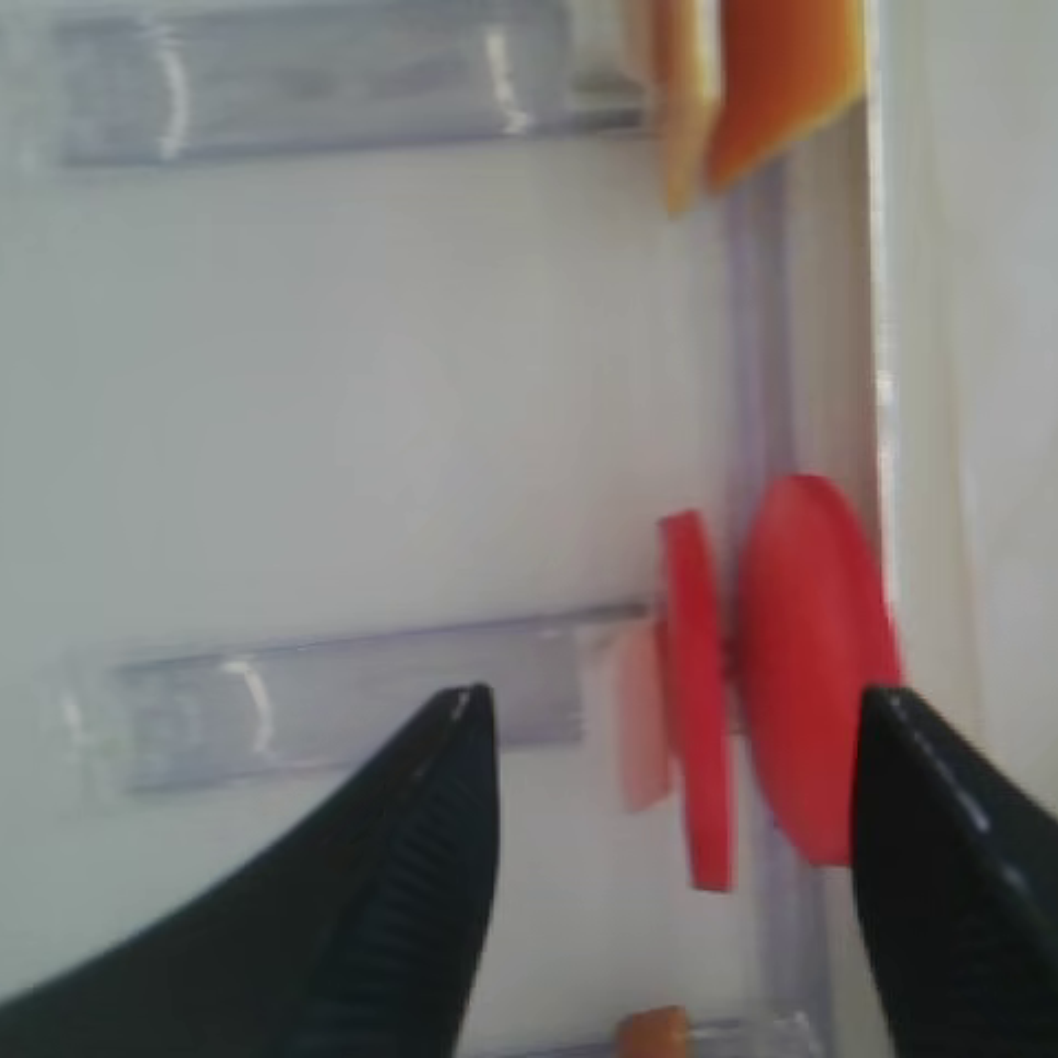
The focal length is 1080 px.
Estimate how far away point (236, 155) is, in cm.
25.9
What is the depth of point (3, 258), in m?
0.257
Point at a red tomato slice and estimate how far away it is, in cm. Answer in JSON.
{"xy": [816, 640], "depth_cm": 20.4}
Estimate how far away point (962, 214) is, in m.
0.269
